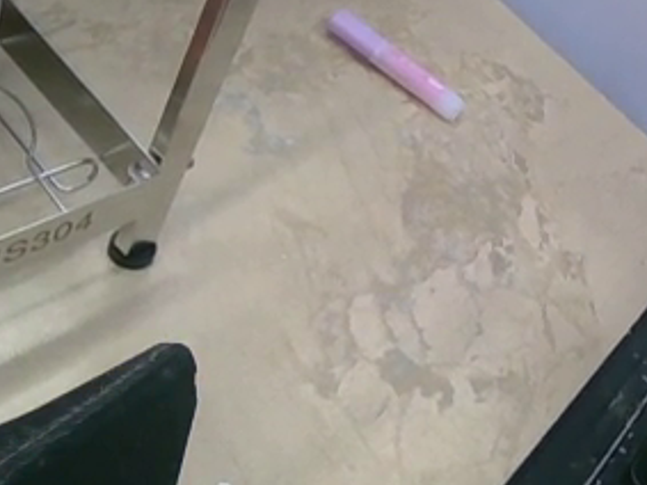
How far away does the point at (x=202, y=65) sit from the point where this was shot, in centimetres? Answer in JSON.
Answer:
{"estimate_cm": 38.3}
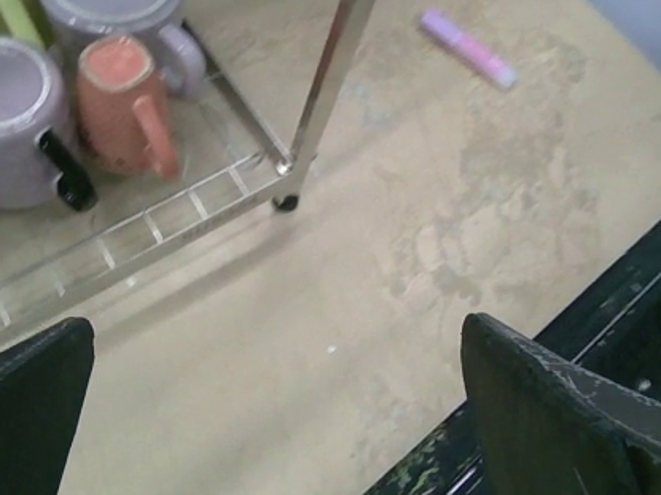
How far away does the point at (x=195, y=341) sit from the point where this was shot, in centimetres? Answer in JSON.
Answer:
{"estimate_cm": 47.2}
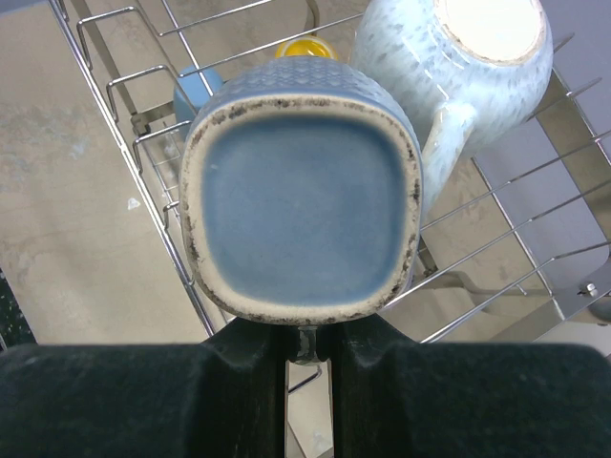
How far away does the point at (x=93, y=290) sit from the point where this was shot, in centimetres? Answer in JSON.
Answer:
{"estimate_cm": 49.3}
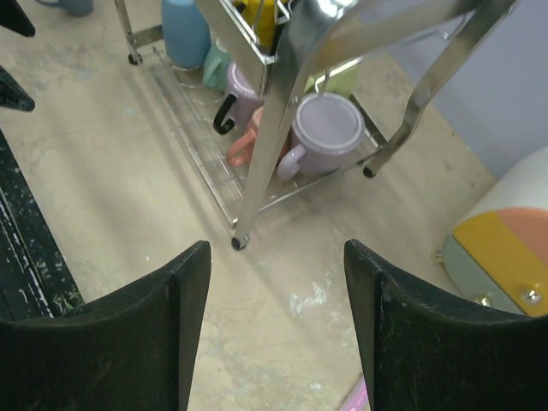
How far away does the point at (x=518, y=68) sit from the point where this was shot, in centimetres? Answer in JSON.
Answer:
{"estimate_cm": 51.6}
